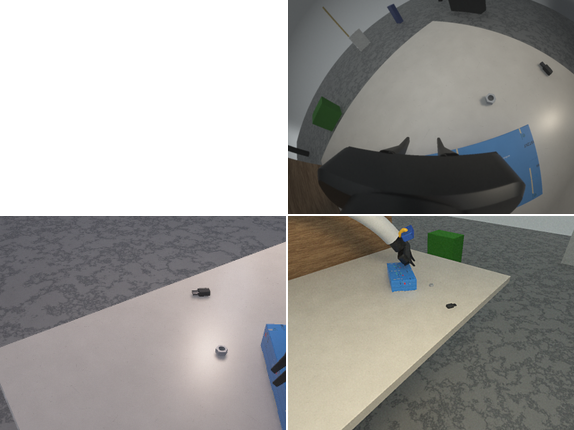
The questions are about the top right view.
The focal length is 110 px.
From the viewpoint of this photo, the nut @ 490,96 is 17 cm away.
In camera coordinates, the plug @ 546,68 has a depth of 14 cm.
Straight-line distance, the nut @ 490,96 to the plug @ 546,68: 16 cm.
